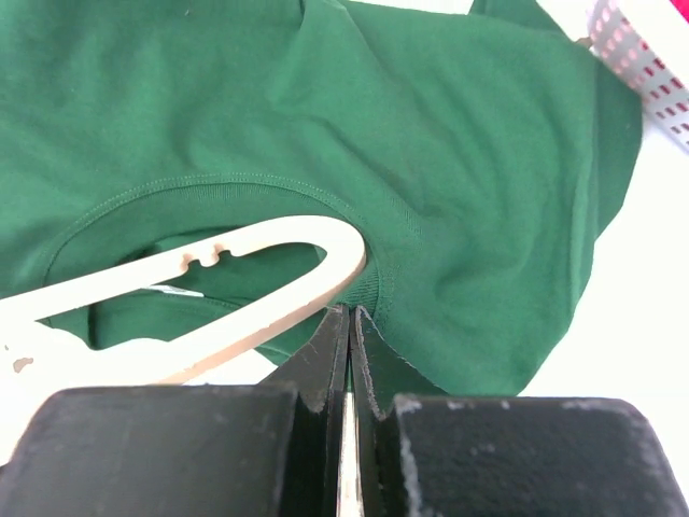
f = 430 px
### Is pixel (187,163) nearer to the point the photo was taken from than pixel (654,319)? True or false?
True

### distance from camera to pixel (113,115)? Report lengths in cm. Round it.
20

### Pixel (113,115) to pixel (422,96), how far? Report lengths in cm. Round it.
15

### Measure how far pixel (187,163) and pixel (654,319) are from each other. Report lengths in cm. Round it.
27

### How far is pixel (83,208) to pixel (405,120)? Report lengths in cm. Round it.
16

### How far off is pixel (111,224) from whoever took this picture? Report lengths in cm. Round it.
20

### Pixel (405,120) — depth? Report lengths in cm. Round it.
21

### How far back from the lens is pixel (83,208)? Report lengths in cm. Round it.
20

